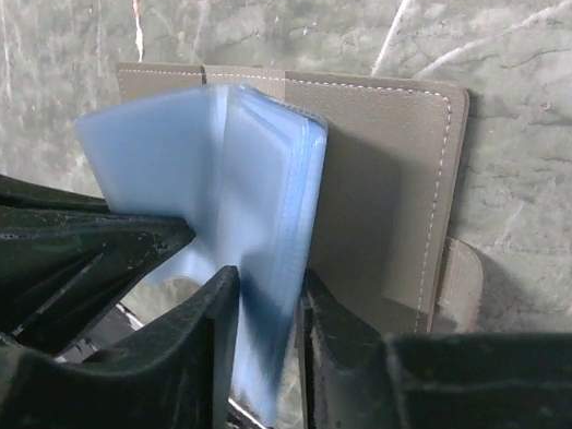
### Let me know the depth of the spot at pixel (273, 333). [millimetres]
About 132 mm from the camera.

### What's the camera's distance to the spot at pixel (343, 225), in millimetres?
Somewhere near 144 mm.

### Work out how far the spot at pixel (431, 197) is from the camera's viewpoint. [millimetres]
The depth is 122 mm.

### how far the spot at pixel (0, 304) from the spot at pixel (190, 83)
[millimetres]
107 mm or so.

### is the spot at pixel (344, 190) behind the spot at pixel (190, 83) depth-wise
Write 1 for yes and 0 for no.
0

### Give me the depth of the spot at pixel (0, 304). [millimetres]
The depth is 144 mm.

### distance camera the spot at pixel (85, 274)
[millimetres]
About 159 mm from the camera.

